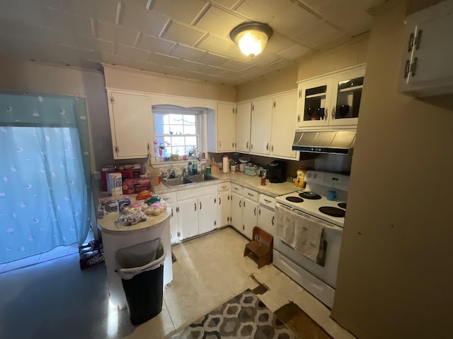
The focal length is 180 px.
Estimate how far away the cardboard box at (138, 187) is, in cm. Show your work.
Endpoints: (122, 187), (151, 184)
Actual size ≈ 37.7 cm
Size in pixels = √((151 − 122)² + (187 − 184)²) = 29 px
Depth = focal length × actual size / size in pixels = 180 × 37.7 / 29 = 234.0 cm
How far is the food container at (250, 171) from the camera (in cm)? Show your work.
Endpoints: (243, 170), (258, 170)
Actual size ≈ 25.5 cm
Size in pixels = 258 − 243 = 15 px
Depth = focal length × actual size / size in pixels = 180 × 25.5 / 15 = 306.0 cm
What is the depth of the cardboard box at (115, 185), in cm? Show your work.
Endpoints: (114, 172), (115, 196)
Actual size ≈ 29.5 cm
Size in pixels = √((115 − 114)² + (196 − 172)²) = 24 px
Depth = focal length × actual size / size in pixels = 180 × 29.5 / 24 = 221.2 cm
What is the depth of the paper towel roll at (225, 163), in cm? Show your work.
Endpoints: (226, 155), (225, 173)
Actual size ≈ 33.6 cm
Size in pixels = √((226 − 225)² + (173 − 155)²) = 18 px
Depth = focal length × actual size / size in pixels = 180 × 33.6 / 18 = 336.0 cm
